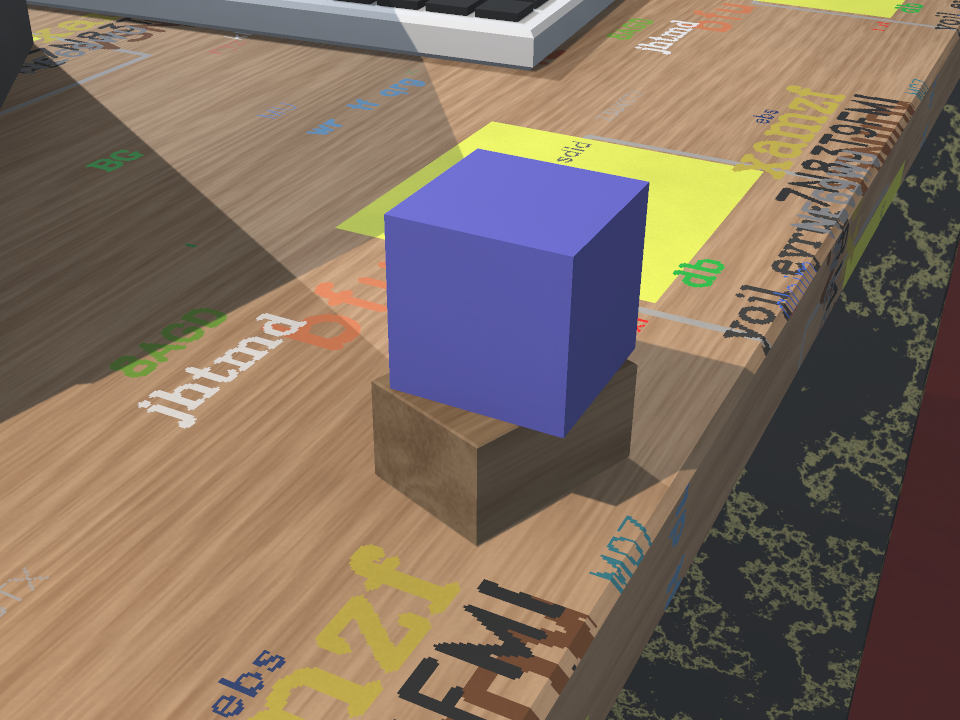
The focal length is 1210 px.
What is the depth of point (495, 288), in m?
0.18
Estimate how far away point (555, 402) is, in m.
0.19
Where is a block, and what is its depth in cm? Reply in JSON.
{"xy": [514, 287], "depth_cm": 18.3}
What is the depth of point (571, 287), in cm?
17.8
